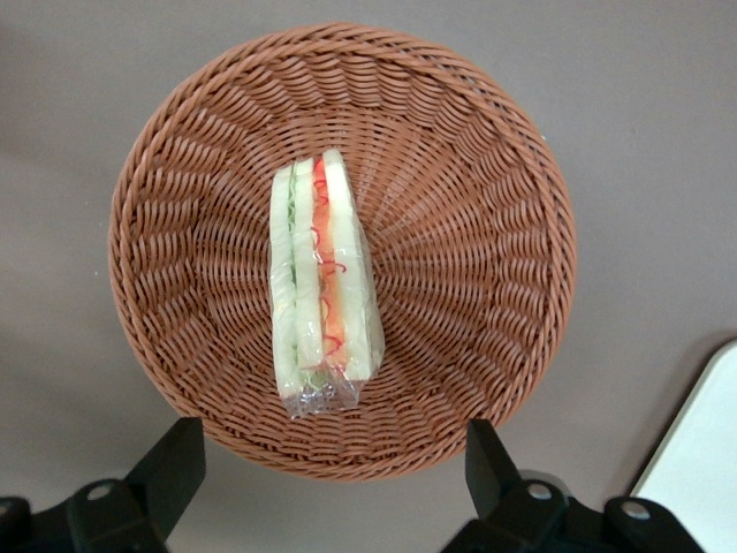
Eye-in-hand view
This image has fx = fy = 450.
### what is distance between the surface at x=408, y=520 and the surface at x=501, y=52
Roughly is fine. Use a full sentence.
The segment joining the surface at x=408, y=520 and the surface at x=501, y=52 has a length of 378 millimeters.

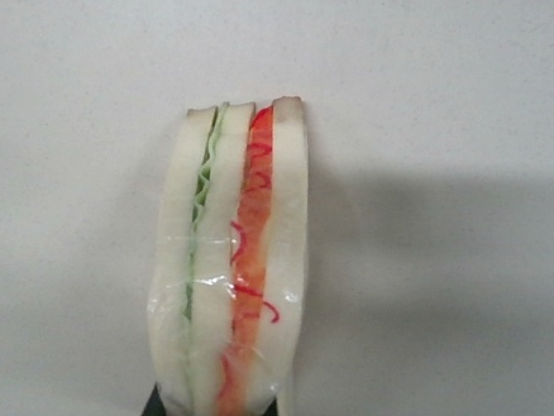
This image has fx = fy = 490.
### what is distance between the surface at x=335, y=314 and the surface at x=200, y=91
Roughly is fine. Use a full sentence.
The segment joining the surface at x=335, y=314 and the surface at x=200, y=91 has a length of 110 millimeters.

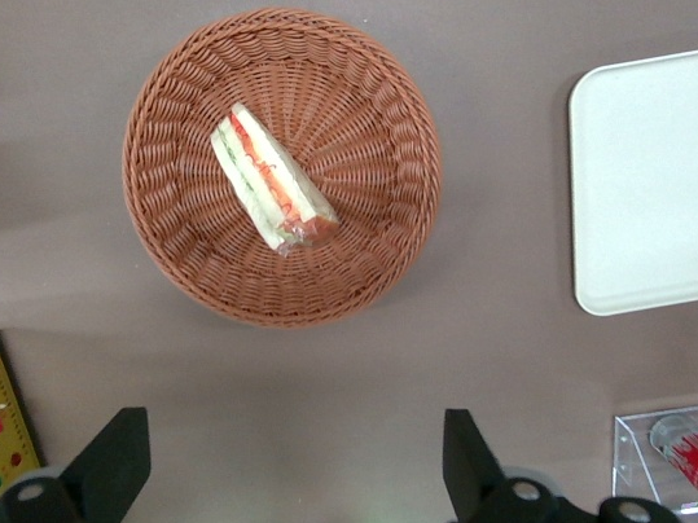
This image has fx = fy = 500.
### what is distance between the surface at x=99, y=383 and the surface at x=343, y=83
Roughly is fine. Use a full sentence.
The segment joining the surface at x=99, y=383 and the surface at x=343, y=83 has a length of 434 millimeters.

